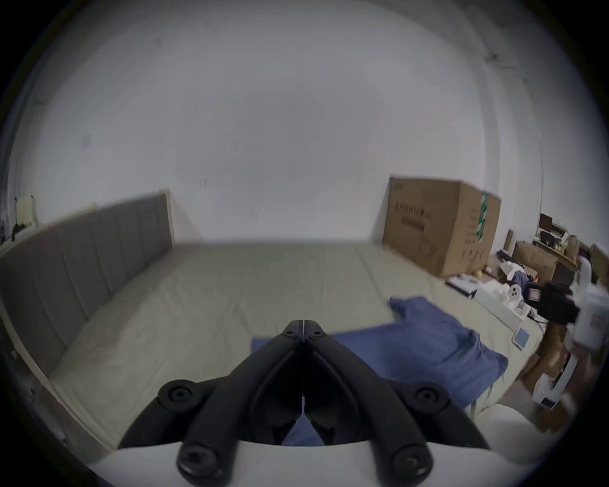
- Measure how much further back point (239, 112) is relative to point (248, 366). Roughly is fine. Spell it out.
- Eighty-three centimetres
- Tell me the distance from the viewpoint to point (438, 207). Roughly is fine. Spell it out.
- Seventy-two centimetres
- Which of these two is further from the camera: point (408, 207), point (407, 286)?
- Point (408, 207)
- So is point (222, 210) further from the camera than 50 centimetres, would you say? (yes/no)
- Yes
